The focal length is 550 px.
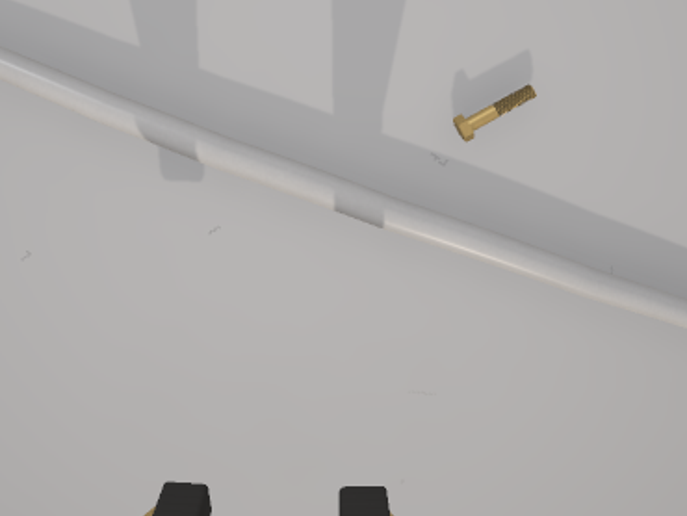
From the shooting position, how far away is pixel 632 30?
99 mm

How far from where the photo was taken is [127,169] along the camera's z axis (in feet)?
0.355

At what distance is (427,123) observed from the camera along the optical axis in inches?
4.17

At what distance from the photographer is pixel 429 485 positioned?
130 millimetres

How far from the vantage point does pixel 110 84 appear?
0.339ft

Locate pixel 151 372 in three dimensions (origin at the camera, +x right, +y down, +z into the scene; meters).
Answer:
(-0.045, 0.026, 0.121)

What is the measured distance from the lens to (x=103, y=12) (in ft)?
0.325

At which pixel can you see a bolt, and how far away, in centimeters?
(492, 112), 10.1 centimeters

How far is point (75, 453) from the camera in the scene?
0.129 metres

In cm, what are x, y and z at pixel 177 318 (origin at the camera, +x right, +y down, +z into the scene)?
(-3.7, 1.3, 11.7)

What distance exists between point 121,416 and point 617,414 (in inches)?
4.91

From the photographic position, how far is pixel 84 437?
127 mm
